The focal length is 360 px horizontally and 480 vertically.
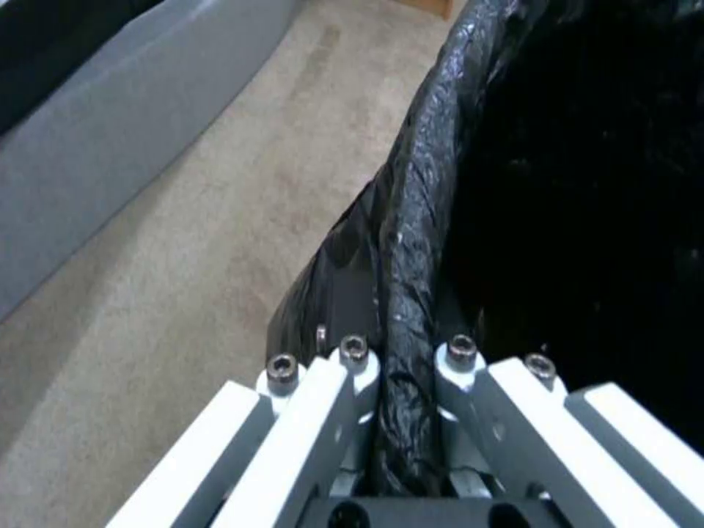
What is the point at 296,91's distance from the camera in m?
0.80

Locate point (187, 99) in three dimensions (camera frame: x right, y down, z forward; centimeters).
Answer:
(-29.1, -21.7, 62.8)

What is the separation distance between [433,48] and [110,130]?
0.79 m

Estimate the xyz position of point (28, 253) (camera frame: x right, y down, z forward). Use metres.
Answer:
(-0.430, -0.010, 0.469)

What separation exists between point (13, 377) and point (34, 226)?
146 millimetres

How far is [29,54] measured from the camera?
0.39 meters

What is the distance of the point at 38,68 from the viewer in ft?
1.33

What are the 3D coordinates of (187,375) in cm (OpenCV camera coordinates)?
(-22.2, 11.2, 47.8)

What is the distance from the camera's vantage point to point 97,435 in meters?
0.43

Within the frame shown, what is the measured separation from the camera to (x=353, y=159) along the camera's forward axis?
0.72m

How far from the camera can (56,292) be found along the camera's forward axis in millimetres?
507

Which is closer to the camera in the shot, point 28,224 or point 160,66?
point 28,224

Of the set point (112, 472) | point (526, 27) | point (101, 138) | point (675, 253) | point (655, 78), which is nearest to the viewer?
point (526, 27)

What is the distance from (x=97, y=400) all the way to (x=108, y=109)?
29.7 cm

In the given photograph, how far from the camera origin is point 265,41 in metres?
0.80

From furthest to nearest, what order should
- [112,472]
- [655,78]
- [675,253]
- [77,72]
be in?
[77,72] > [112,472] > [675,253] > [655,78]

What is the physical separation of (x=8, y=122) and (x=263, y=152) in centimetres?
37.1

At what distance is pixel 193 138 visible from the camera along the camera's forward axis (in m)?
0.68

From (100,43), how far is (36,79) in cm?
10.0

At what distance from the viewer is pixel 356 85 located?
2.758 feet

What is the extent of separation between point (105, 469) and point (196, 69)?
0.48 m

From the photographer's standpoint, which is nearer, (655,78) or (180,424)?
(655,78)

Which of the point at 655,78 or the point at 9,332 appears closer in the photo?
the point at 655,78
